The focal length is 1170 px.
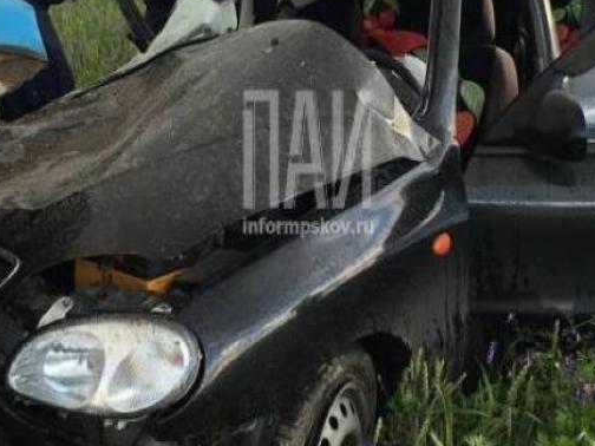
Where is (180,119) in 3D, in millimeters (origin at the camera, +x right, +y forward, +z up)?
(-269, 2678, 236)

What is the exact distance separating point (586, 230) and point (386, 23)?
49.0 inches

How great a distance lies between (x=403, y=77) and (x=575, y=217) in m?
0.62

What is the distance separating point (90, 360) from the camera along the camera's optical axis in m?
2.16

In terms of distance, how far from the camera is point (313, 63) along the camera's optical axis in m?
2.81

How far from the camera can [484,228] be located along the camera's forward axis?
114 inches

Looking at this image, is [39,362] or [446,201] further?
[446,201]

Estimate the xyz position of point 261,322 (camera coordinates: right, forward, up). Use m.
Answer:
(-0.07, 2.27, -0.19)

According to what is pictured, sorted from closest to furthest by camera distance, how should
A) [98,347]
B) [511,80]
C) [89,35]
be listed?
1. [98,347]
2. [511,80]
3. [89,35]

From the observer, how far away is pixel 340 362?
252cm

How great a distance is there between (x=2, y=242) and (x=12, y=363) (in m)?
0.33

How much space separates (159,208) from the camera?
7.78 ft

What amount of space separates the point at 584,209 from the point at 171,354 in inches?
47.8

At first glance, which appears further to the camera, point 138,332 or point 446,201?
point 446,201

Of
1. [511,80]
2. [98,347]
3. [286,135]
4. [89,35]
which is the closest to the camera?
[98,347]

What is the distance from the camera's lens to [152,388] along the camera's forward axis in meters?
2.14

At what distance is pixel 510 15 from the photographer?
148 inches

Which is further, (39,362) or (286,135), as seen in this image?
(286,135)

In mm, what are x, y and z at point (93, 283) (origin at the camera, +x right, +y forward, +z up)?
(-431, 2499, -128)

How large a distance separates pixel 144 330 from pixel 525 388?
1125 millimetres

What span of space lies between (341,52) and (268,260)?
0.71m

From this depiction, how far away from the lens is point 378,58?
3295mm

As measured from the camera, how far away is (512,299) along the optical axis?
9.72ft
